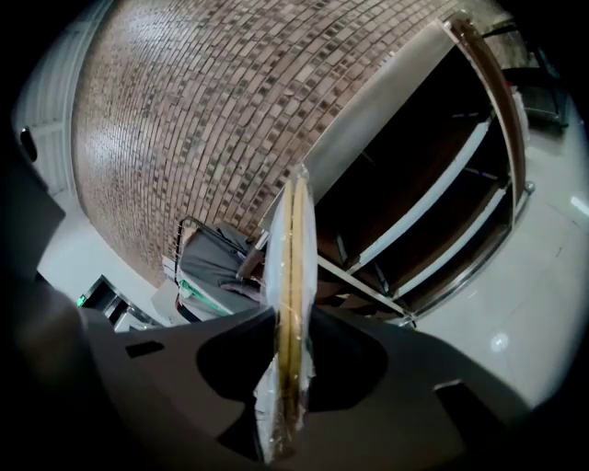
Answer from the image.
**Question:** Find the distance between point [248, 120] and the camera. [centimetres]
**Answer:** 61.3 cm

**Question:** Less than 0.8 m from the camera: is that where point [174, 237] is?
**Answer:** no

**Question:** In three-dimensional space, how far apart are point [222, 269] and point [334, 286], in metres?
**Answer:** 0.649 m

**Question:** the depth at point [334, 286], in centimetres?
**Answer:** 45.3 cm

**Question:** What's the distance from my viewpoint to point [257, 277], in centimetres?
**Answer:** 46.4 cm

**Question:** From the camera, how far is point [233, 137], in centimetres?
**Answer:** 66.4 cm

